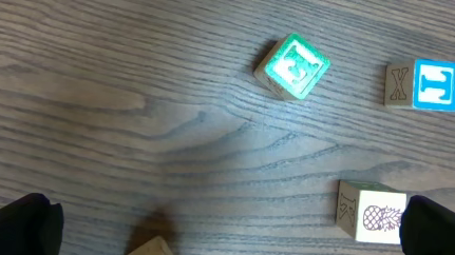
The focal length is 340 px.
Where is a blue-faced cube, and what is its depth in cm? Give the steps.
Location: (421, 80)
Edges: (421, 109), (424, 59)
Apparent size = √((424 − 421)² + (109 − 59)²) = 50 px
Physical size ≈ 3.1 cm
Depth = focal length × physical size / apparent size = 340 × 3.1 / 50 = 21.1 cm
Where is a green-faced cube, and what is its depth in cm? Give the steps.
Location: (292, 67)
Edges: (270, 51), (314, 85)
Apparent size = √((314 − 270)² + (85 − 51)²) = 56 px
Physical size ≈ 3.3 cm
Depth = focal length × physical size / apparent size = 340 × 3.3 / 56 = 20.0 cm
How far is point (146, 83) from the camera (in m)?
0.223
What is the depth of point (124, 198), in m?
0.219
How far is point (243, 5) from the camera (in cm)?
23.2
